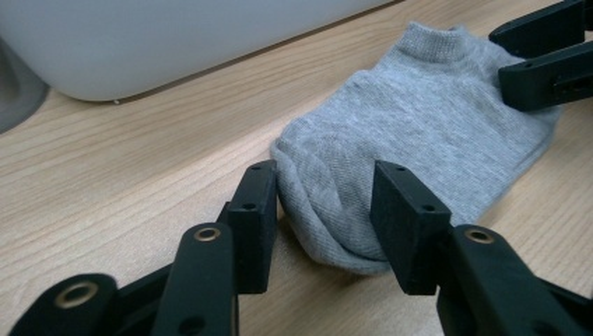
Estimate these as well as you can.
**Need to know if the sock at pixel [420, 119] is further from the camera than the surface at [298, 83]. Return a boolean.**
False

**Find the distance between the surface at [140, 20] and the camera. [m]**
~0.113 meters.

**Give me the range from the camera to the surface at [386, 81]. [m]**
~0.135 meters.

